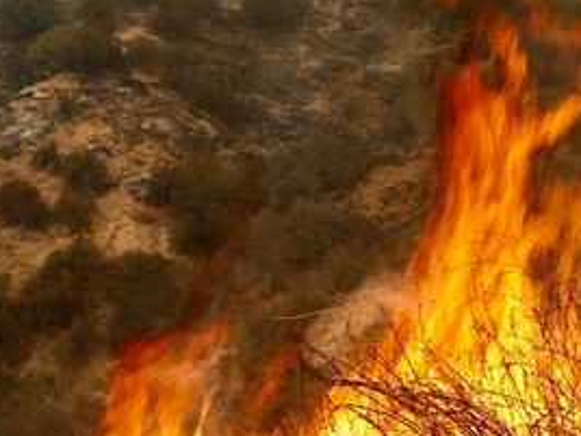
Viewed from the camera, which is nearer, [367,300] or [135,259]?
[367,300]

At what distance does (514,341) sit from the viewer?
20.2 feet

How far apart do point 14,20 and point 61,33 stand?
486 cm

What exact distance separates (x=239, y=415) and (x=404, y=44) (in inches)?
815

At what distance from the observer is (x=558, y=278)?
633 cm

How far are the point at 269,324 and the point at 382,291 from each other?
10.6 ft

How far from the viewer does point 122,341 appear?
18.7 meters

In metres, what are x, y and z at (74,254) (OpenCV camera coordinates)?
(-5.09, 0.87, 20.54)

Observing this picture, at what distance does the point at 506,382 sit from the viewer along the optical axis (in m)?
5.77

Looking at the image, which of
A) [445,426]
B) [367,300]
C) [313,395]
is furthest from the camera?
[367,300]

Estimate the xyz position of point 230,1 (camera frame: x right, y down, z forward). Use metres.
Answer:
(-2.21, -7.95, 32.33)

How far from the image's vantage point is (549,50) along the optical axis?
2607 centimetres

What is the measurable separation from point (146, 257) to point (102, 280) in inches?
48.2

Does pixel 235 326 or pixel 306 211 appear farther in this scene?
pixel 306 211

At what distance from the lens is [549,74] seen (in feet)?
82.3

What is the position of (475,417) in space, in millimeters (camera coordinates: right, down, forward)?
(962, 1039, 4599)

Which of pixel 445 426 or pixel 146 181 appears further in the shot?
pixel 146 181

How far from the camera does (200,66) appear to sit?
1107 inches

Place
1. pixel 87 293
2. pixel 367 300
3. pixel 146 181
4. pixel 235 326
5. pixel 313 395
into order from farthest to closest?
pixel 146 181
pixel 87 293
pixel 235 326
pixel 367 300
pixel 313 395

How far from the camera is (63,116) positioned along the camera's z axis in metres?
25.8

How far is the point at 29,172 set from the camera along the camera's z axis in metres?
24.0

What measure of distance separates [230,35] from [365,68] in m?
5.02

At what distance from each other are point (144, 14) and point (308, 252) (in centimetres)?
1563
